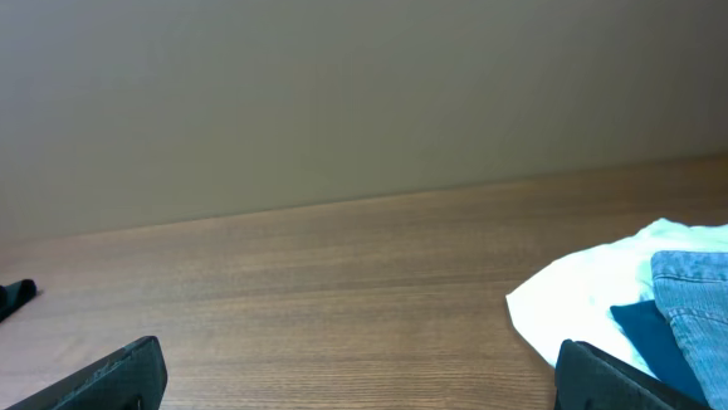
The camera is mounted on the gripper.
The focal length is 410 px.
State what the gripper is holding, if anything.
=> Nothing
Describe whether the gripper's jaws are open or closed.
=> The gripper's jaws are wide open.
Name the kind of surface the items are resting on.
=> A brown wood-grain surface
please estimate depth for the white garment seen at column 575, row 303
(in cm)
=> 33.5 centimetres.
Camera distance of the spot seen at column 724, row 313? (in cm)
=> 28.0 centimetres.
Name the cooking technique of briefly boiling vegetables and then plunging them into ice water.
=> Blanching
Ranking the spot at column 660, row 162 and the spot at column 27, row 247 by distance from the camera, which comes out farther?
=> The spot at column 27, row 247.
